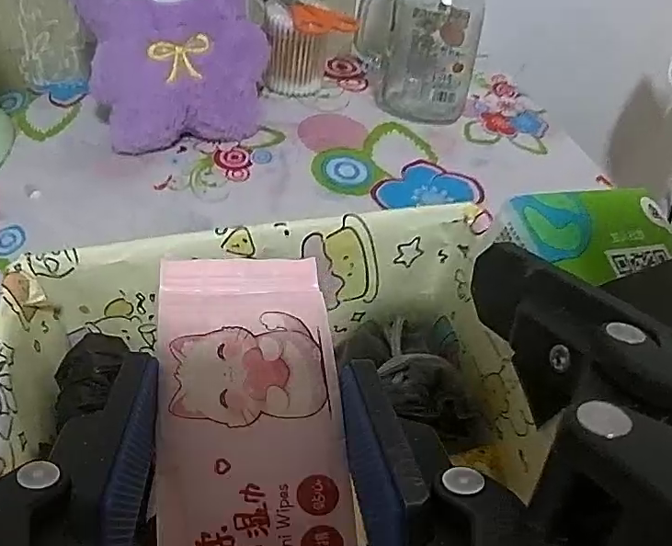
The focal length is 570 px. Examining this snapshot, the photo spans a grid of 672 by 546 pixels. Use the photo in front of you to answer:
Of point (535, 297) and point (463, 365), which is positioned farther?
point (463, 365)

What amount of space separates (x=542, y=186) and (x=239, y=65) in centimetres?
25.2

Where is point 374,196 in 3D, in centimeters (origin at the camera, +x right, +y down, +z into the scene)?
(2.7, -5.3, 39.1)

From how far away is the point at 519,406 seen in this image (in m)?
0.21

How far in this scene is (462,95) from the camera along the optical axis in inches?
17.68

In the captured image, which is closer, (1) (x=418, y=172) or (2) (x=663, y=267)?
(2) (x=663, y=267)

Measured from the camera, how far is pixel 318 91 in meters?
0.49

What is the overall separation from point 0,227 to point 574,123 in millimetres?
706

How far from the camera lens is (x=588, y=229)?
0.12 meters

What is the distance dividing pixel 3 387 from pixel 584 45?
71.6 cm

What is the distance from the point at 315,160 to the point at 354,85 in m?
0.13

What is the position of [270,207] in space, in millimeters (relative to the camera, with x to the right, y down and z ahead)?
(-43, -44, 374)

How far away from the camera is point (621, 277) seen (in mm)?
113

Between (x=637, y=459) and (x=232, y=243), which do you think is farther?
(x=232, y=243)

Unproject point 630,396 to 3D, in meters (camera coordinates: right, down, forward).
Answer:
(0.044, 0.019, 0.075)

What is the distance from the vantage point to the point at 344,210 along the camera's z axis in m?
0.38

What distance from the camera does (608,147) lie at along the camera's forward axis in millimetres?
783

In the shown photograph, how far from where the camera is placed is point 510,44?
0.60 metres

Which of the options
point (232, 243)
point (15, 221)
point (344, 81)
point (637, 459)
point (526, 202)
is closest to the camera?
point (637, 459)

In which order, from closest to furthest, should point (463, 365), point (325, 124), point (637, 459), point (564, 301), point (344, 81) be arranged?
point (637, 459) → point (564, 301) → point (463, 365) → point (325, 124) → point (344, 81)

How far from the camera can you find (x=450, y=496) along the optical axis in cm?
7.7

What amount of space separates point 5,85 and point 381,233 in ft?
1.42
